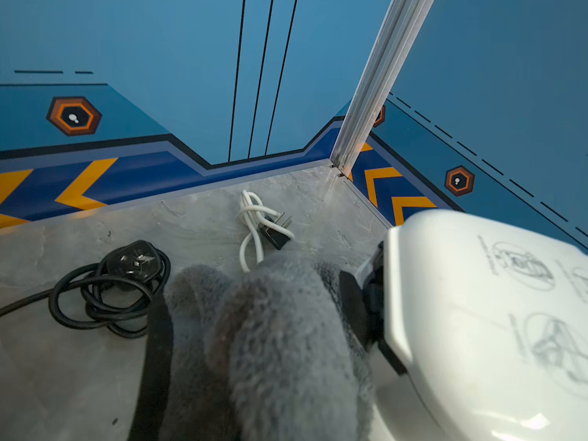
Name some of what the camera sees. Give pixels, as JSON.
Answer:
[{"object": "cloth", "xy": [271, 348]}]

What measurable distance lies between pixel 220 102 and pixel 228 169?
4.70 inches

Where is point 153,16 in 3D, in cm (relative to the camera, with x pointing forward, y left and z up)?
(26.6, 14.5, 19.7)

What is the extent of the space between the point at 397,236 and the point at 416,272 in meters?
0.02

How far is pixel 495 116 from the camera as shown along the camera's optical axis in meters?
0.37

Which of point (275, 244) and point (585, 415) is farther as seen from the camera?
point (275, 244)

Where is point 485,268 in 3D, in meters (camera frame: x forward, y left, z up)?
(0.097, -0.070, -0.016)

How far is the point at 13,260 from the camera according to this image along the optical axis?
0.927 feet

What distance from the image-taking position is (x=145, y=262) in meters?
0.28

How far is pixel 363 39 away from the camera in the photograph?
1.434 ft

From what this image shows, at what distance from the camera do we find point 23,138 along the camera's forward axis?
0.27m

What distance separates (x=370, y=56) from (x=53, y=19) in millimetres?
438

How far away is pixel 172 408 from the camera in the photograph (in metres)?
0.06

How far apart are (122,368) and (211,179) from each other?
287 mm

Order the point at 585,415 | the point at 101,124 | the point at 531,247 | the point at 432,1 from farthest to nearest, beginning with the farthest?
the point at 432,1, the point at 101,124, the point at 531,247, the point at 585,415

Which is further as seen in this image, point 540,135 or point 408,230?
point 540,135

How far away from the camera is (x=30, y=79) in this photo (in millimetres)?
246

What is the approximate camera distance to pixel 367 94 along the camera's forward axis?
50.0cm
